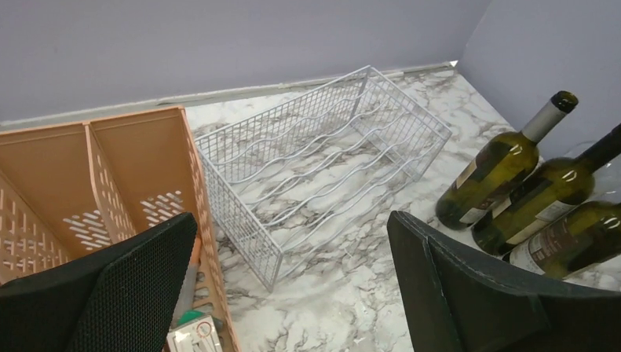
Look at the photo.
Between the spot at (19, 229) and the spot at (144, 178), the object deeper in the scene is the spot at (144, 178).
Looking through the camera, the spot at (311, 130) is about 721mm away.
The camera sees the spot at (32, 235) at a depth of 323mm.
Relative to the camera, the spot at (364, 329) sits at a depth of 495mm.
